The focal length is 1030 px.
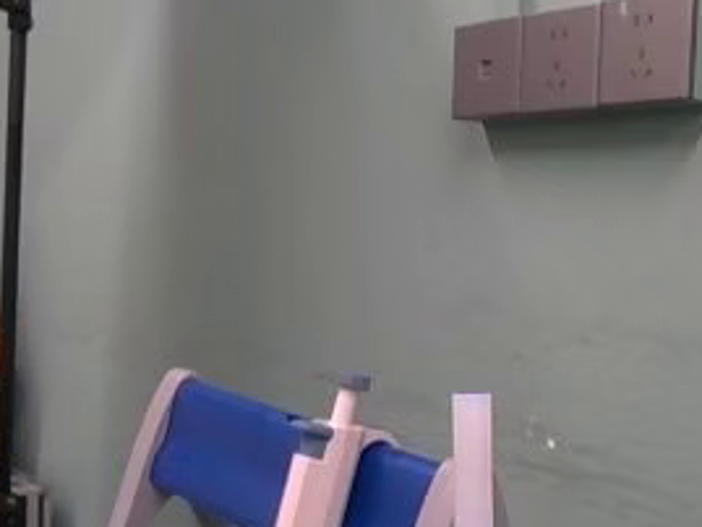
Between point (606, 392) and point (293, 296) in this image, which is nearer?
point (606, 392)

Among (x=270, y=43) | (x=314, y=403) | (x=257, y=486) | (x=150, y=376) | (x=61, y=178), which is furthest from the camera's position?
(x=61, y=178)

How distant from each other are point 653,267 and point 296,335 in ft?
1.651

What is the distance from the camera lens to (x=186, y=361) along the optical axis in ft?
4.621

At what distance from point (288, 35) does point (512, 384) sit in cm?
52.7

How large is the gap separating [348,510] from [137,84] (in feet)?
3.745

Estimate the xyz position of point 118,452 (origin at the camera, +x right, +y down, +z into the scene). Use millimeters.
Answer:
(-352, 289, 1579)

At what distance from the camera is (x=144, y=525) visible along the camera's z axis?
0.664 m

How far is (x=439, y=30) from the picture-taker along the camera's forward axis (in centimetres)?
101.4

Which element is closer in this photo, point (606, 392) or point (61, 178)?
point (606, 392)

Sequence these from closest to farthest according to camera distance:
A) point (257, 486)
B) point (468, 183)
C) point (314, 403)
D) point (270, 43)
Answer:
point (257, 486) → point (468, 183) → point (314, 403) → point (270, 43)

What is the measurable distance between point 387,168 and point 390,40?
133mm

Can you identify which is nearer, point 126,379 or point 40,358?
point 126,379

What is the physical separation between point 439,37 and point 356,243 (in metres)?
0.240

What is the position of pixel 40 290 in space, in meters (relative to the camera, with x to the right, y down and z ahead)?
(-0.539, 0.049, 1.826)

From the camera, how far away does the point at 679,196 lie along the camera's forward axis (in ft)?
2.595

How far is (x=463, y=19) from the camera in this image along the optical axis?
0.989 m

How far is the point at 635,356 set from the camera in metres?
0.822

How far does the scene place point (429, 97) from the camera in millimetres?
1026

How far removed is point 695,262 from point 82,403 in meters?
1.167

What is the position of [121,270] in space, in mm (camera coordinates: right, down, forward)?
(-344, 11, 1572)

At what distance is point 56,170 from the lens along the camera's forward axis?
1.774 m

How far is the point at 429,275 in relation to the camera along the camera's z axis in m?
1.023
